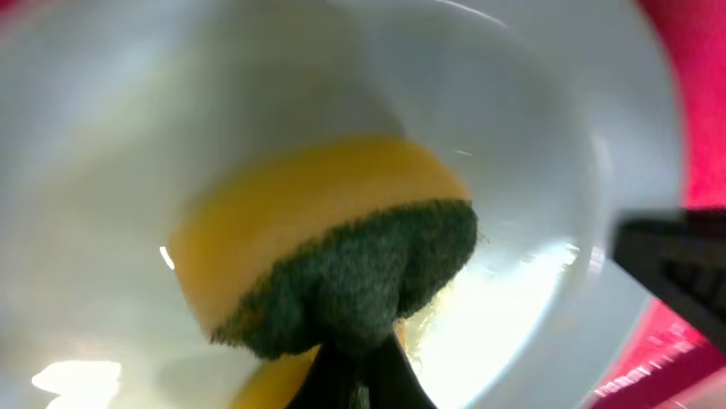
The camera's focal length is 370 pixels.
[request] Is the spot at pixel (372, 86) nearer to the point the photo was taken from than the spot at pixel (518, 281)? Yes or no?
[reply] Yes.
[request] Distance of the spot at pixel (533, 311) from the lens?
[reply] Close to 5.3 inches.
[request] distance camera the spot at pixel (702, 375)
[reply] About 7.8 inches.
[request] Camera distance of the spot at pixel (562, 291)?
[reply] Roughly 5.2 inches.
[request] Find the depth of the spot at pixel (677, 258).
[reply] About 4.1 inches.
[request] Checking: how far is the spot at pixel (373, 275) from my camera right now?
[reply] Its depth is about 3.1 inches.
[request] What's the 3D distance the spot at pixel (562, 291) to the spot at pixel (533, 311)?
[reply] The distance is about 0.5 inches.
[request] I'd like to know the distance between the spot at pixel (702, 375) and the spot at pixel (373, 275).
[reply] roughly 9.1 inches
